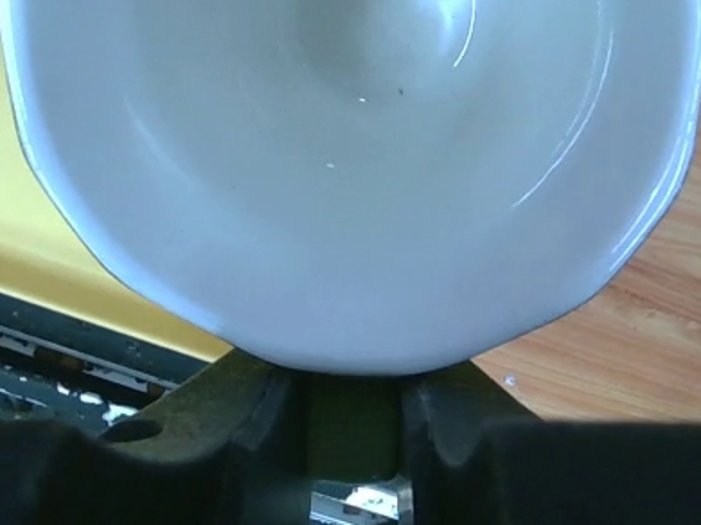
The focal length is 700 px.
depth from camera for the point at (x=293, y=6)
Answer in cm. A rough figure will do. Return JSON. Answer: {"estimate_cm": 10}
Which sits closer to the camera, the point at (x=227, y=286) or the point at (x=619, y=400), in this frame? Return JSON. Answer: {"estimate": "point at (x=227, y=286)"}
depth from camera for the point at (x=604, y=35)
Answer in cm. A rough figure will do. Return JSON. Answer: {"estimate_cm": 9}
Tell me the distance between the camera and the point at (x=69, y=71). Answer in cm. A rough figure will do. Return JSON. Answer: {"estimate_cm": 9}
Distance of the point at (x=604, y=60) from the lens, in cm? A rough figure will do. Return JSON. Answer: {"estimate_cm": 9}
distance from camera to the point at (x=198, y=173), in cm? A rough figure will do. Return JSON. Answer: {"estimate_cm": 10}
